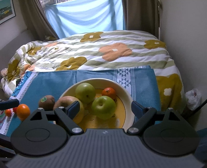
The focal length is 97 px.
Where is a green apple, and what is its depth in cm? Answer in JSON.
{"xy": [103, 107], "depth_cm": 19.7}
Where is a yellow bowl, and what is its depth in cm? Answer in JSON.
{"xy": [128, 98], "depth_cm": 22.6}
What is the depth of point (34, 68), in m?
0.872
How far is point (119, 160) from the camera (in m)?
0.033
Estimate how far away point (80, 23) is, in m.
1.367
